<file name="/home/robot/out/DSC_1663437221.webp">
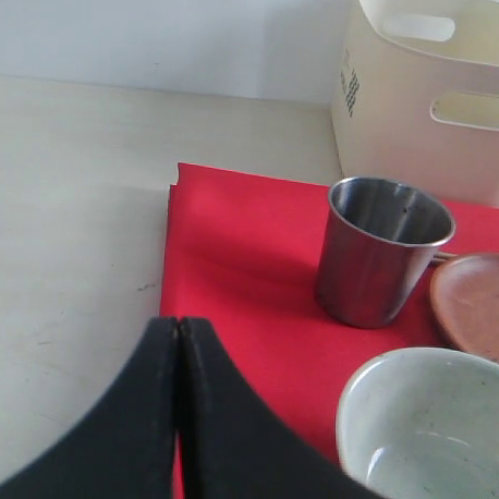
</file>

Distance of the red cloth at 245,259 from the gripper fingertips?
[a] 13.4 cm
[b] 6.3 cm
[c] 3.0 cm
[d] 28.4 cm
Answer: d
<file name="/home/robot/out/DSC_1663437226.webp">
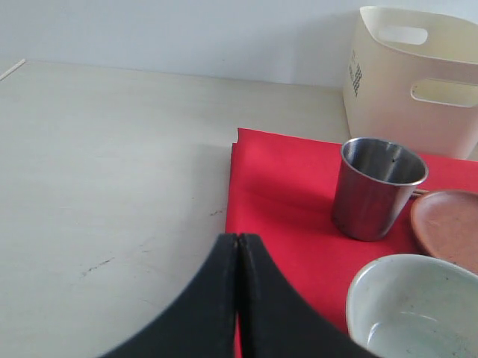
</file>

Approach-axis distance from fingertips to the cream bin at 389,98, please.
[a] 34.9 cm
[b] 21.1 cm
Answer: a
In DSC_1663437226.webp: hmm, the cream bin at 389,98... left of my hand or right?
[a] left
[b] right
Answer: b
